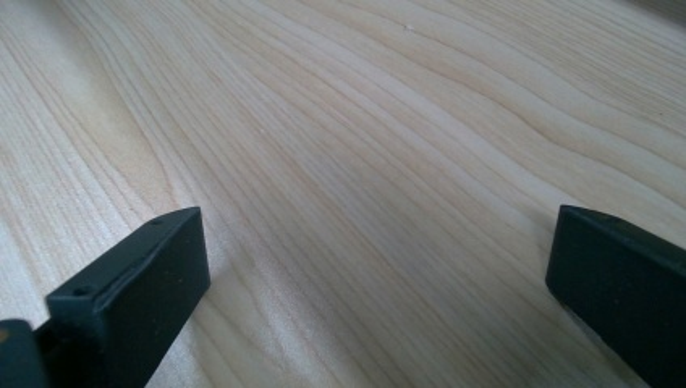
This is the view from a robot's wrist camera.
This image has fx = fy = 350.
If I'm looking through this camera, how far away is the point at (667, 31) (inches)? Digits only. Answer: 6.3
Between the point at (125, 136) and the point at (256, 265), what's closest to the camera? Answer: point at (256, 265)
Between the point at (406, 215) and the point at (207, 26), which is nearer the lens? Answer: point at (406, 215)
